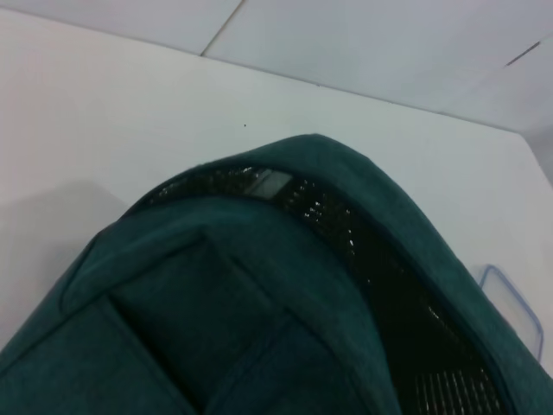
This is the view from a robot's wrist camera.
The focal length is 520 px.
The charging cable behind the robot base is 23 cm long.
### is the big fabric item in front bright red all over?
No, it's mostly dark green.

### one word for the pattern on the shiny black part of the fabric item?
Speckled

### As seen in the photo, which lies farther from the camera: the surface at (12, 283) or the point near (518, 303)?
point near (518, 303)

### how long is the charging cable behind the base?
The charging cable is 23 cm long.

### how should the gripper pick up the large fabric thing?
Pinch a raised fold or edge and lift slowly, since it looks soft and may sag.

